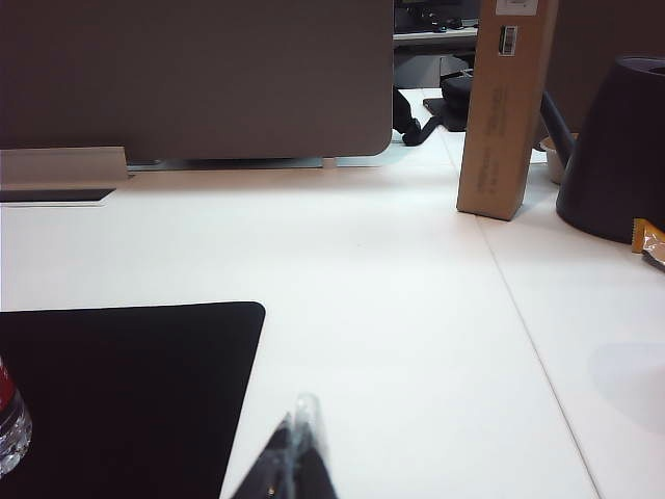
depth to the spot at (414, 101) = 117.5 cm.
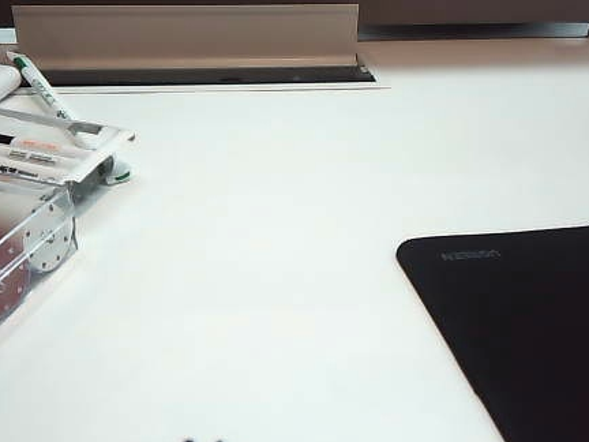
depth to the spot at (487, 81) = 64.9 cm.
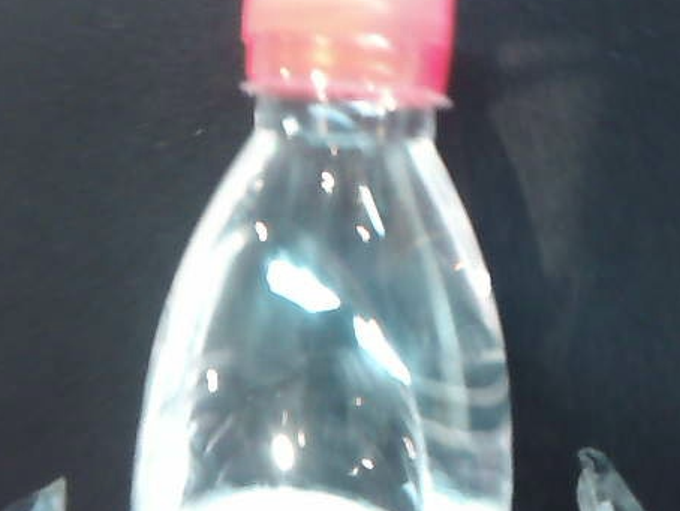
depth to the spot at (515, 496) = 14.2 cm.
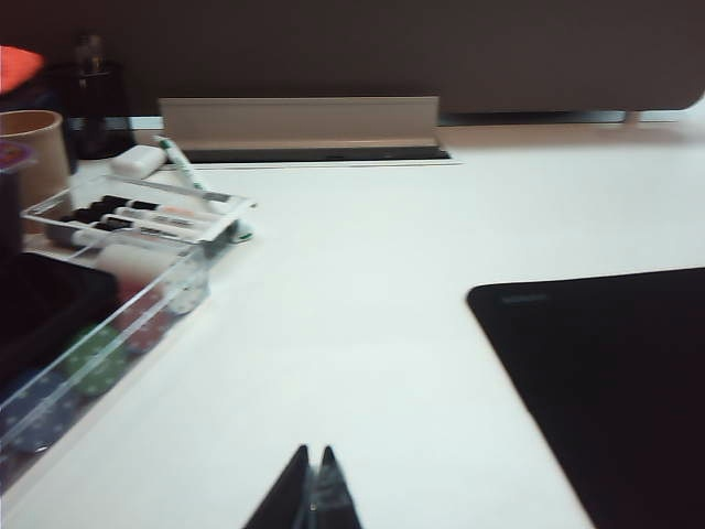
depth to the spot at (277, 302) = 37.2 cm.
